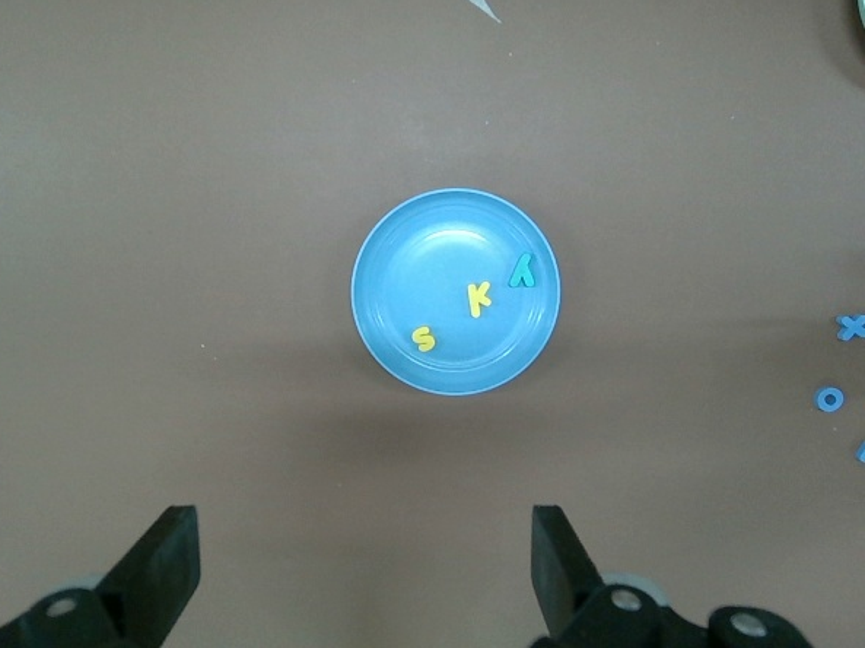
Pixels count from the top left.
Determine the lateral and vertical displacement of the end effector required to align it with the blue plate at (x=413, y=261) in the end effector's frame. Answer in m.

0.020 m to the right and 0.069 m up

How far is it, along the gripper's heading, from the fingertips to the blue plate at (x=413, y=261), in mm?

394 mm

